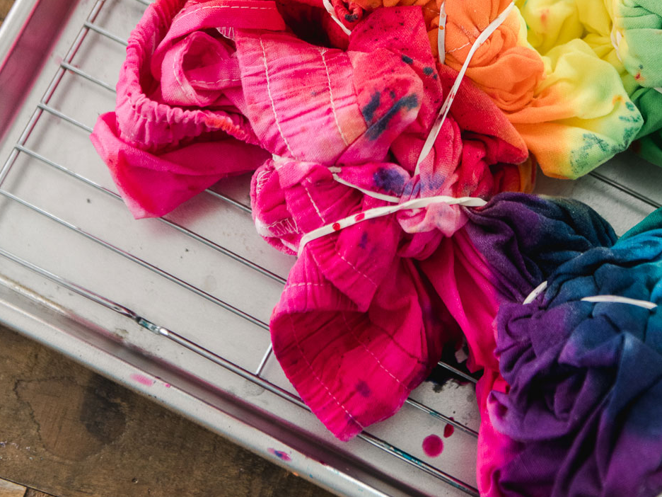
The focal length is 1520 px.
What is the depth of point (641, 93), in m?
0.802
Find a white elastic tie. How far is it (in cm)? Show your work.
Location: (385, 211)
Edge pixels: (300, 236), (483, 197)
Span in the image = sqrt((483 - 300)**2 + (236 - 197)**2) = 187 px
True span ~ 9.3 cm
Distance = focal length * true span / span in the image = 1520 * 9.3 / 187 = 75.6 cm
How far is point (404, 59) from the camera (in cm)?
75.5
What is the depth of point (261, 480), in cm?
84.2
